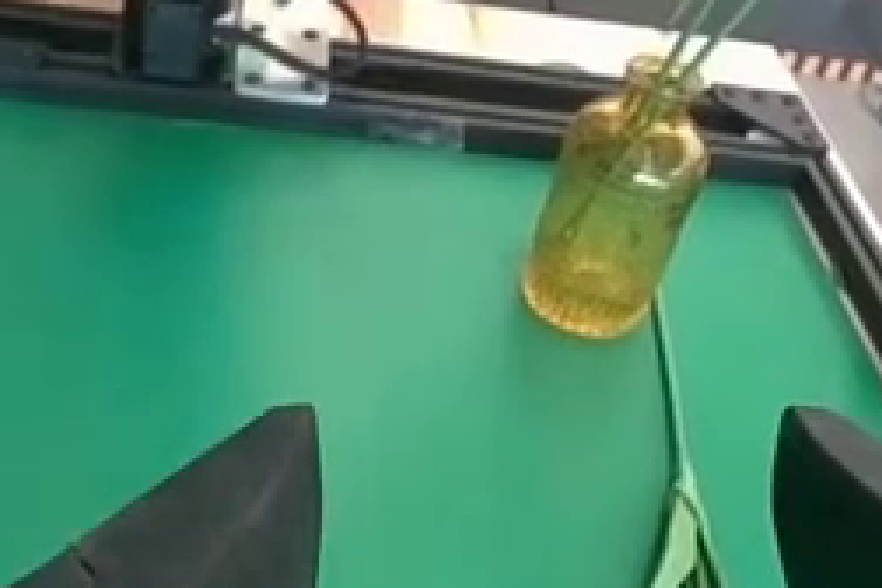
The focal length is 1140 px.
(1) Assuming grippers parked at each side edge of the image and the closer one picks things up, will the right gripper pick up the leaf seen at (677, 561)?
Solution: yes
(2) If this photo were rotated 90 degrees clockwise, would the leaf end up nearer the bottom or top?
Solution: bottom
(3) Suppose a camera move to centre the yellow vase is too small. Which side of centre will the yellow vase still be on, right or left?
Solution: right
